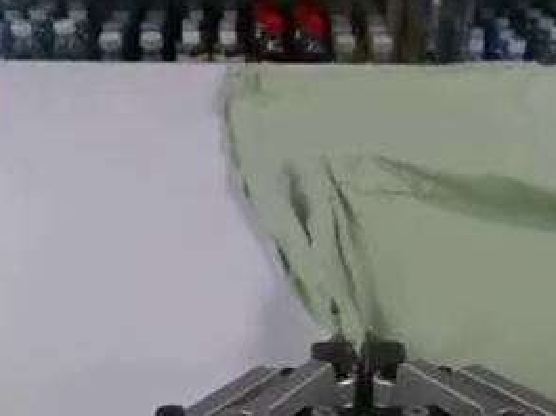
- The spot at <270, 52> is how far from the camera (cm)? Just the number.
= 116.5
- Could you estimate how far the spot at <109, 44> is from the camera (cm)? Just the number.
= 115.8
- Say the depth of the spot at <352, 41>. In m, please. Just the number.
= 1.168
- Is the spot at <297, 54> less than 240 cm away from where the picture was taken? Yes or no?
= Yes
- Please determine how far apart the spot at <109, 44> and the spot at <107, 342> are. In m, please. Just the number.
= 1.013
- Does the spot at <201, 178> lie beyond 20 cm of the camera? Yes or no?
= Yes
